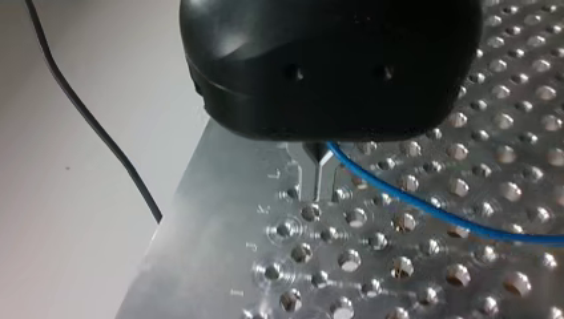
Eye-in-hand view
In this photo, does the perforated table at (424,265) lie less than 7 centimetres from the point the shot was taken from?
no
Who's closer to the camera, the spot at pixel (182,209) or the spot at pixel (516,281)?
spot at pixel (516,281)
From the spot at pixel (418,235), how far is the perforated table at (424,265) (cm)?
1.3
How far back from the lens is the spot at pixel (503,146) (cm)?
18.3
